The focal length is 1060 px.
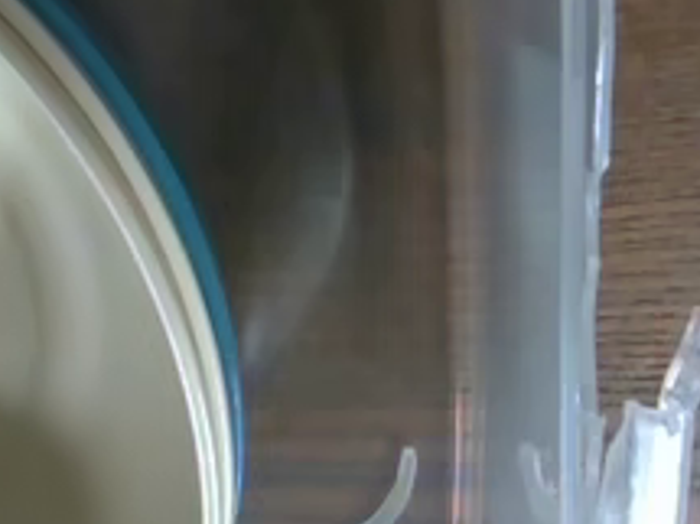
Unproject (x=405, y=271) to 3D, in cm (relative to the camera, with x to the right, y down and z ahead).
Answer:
(0.9, 0.2, 20.6)

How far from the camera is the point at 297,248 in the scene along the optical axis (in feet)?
0.68

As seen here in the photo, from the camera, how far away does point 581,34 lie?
192 mm

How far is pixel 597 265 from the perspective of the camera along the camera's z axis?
204 mm

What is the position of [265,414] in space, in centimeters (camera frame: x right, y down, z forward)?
(-1.8, 3.1, 21.7)

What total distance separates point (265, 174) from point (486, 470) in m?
0.07

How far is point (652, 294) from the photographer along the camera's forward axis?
0.21 meters

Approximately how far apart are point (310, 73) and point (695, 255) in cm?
7.5

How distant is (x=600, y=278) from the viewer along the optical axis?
8.08 inches

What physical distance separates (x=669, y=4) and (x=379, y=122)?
0.05 metres

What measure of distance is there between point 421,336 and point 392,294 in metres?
0.01

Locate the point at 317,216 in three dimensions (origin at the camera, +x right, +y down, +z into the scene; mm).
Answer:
(-7, -8, 203)

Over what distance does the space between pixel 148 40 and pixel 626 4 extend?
0.08 metres

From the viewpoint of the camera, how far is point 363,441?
8.60 inches

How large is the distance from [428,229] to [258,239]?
0.03m

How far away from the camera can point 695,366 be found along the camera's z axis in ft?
0.69

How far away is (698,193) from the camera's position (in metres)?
0.20

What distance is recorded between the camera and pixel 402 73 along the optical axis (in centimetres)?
19.4
